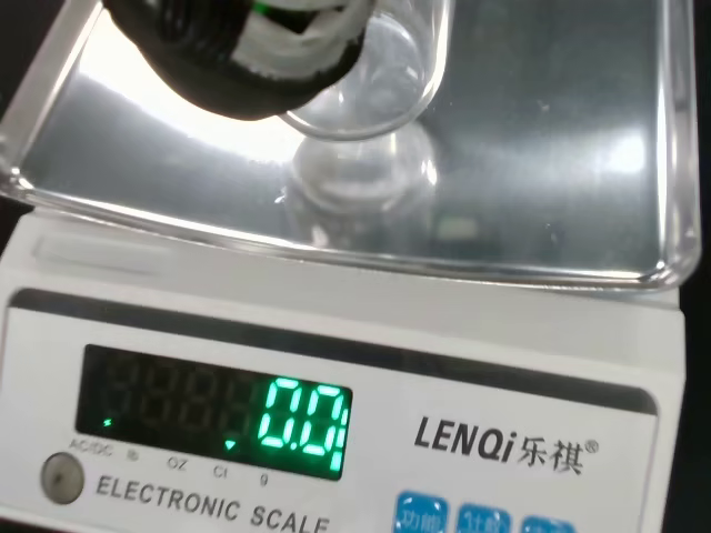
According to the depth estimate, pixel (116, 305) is 7.8 in from the camera.
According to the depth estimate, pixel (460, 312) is 7.3 in from the camera.
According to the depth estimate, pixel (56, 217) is 8.1 in from the camera.
